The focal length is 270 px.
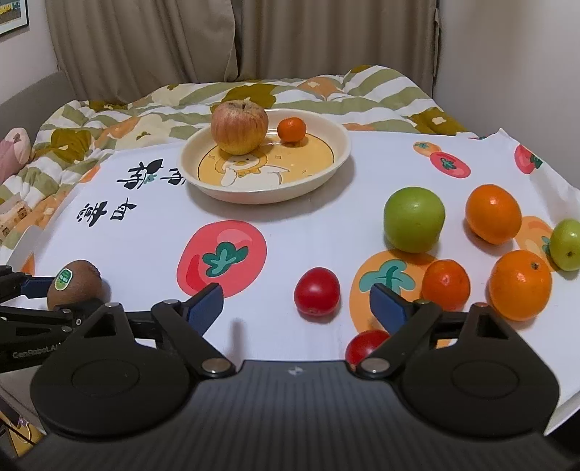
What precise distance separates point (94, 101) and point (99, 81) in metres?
0.15

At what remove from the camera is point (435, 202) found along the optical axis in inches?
7.31

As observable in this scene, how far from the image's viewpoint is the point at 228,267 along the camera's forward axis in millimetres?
209

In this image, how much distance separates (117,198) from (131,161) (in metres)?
0.10

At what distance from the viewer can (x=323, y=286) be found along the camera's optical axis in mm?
167

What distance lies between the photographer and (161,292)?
0.19 m

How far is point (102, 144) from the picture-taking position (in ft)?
2.65

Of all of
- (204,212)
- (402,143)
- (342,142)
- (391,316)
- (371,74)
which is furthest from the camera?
(371,74)

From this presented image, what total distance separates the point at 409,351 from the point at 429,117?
3.117 feet

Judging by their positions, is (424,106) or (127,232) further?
(424,106)

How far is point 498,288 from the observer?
0.502 feet

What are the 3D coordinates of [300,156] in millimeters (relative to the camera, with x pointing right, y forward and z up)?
(8, 313, 79)

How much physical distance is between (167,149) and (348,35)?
46.33 inches

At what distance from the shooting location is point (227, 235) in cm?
23.4

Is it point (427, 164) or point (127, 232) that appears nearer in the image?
point (127, 232)

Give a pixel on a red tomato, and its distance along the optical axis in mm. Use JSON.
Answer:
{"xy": [316, 291], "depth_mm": 165}

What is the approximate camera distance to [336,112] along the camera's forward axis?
79.3cm

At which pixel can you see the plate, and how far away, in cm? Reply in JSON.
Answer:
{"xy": [326, 174], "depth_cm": 23.7}

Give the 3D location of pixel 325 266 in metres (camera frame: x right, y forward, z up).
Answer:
(0.025, 0.206, -0.034)
